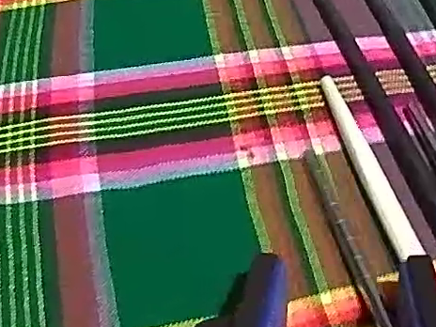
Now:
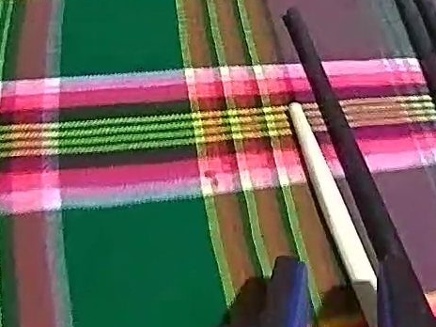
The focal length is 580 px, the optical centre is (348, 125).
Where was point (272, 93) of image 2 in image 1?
[302, 70]
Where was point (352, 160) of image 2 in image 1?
[391, 124]
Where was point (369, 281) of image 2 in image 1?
[411, 239]
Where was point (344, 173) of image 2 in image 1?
[383, 138]
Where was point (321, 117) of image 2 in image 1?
[356, 88]
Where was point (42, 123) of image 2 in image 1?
[79, 114]
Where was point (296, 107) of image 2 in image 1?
[327, 81]
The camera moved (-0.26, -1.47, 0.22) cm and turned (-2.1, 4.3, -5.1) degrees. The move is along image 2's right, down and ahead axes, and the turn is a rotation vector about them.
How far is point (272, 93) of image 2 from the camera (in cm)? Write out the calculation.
Same point in image 1: (302, 70)
Lens distortion: small
Corrected for the turn = (302, 70) rotated by (2.1, -4.3, 5.1) degrees = (264, 42)
Parallax in y = 42 - 93 = -51 px
Pixels from centre = 42 - 125 = -83 px
Depth = (focal length × move down - pixels from centre × move ahead) / parallax = (580 × (-1.47) - (-83) × 0.22) / (-51) = (-852.6 - (-18.26)) / (-51) = -834.34 / (-51) = 16.4 cm
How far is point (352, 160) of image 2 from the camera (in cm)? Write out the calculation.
Same point in image 1: (391, 124)
Lens distortion: small
Corrected for the turn = (391, 124) rotated by (2.1, -4.3, 5.1) degrees = (348, 105)
Parallax in y = 105 - 160 = -55 px
Pixels from centre = 105 - 125 = -20 px
Depth = (focal length × move down - pixels from centre × move ahead) / parallax = (580 × (-1.47) - (-20) × 0.22) / (-55) = (-852.6 - (-4.4)) / (-55) = -848.2 / (-55) = 15.4 cm
